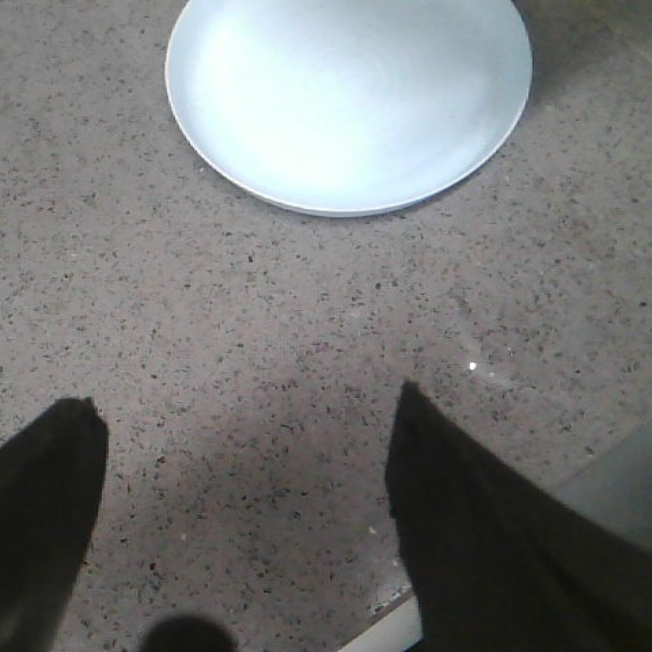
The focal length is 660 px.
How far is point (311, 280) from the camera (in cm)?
31.5
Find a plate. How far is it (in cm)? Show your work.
Location: (348, 95)
Edge pixels: (171, 108), (523, 108)
Apparent size = 523 - 171 = 352 px
True size ≈ 17.3 cm
Distance = focal length × true size / apparent size = 660 × 17.3 / 352 = 32.4 cm
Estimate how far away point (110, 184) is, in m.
0.35
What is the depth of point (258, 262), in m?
0.32
